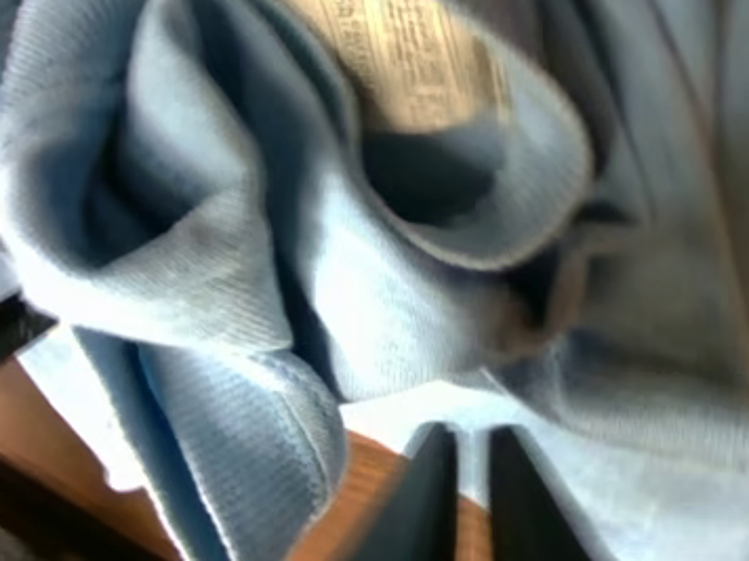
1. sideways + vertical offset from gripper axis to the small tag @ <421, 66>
left 6 mm / up 52 mm
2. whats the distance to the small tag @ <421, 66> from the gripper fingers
approximately 54 mm
